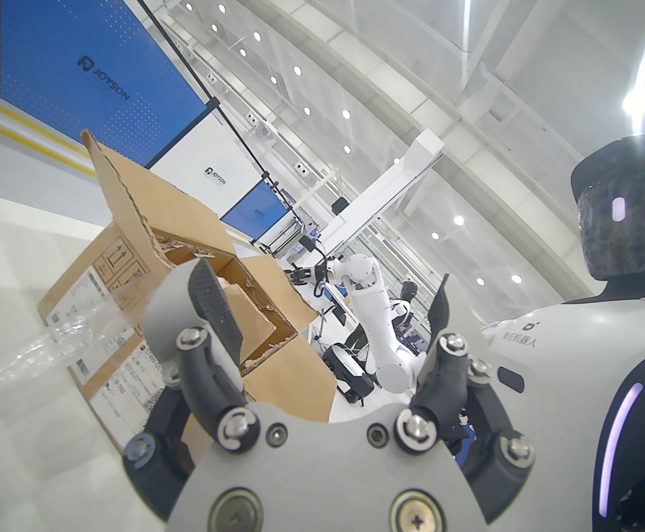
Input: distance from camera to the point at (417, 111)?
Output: 465 centimeters
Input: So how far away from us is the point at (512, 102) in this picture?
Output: 383 centimeters
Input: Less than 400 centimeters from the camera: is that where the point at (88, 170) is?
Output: Yes
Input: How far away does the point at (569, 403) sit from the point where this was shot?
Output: 24 centimeters
